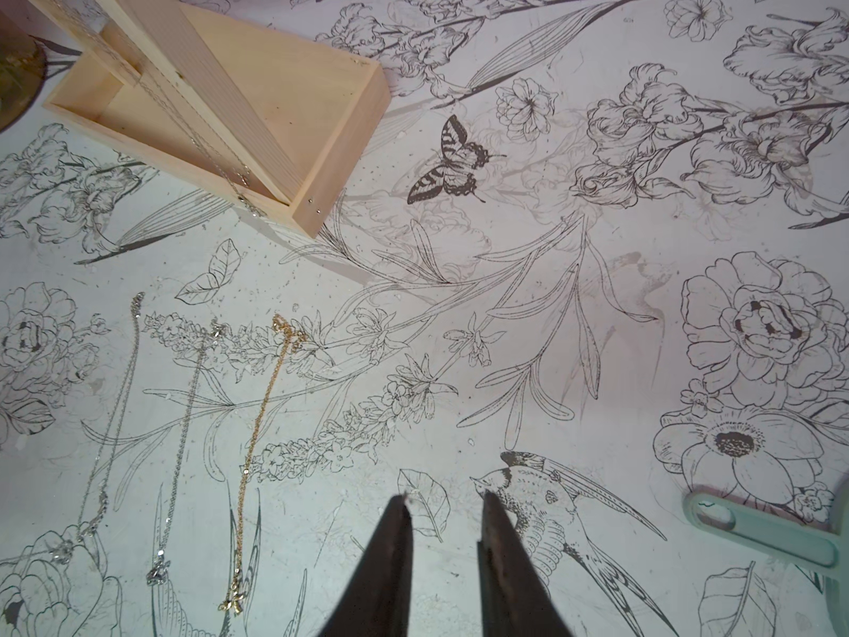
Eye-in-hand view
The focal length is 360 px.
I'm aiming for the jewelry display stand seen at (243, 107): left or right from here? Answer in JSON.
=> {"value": "left"}
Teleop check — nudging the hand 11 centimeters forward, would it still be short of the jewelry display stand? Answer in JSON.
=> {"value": true}
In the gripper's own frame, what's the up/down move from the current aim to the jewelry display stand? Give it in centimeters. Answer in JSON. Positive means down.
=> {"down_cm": -9.5}
